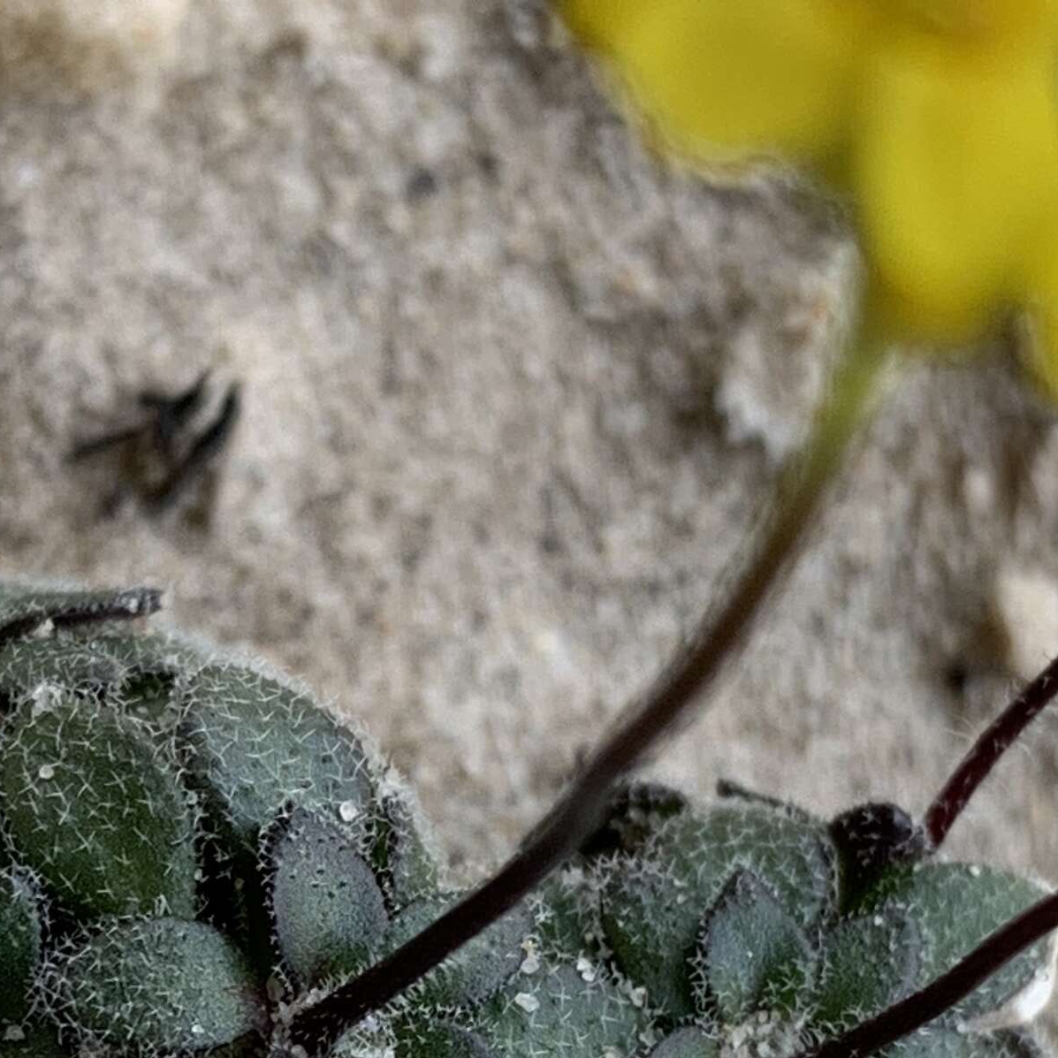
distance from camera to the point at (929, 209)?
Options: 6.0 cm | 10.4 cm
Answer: 6.0 cm
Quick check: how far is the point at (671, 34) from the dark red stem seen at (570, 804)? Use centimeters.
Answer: 1.9 cm.
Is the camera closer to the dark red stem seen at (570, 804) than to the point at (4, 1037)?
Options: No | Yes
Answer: Yes
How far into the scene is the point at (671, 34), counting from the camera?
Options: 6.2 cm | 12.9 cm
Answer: 6.2 cm
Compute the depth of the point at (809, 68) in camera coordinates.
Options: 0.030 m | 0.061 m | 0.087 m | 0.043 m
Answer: 0.061 m
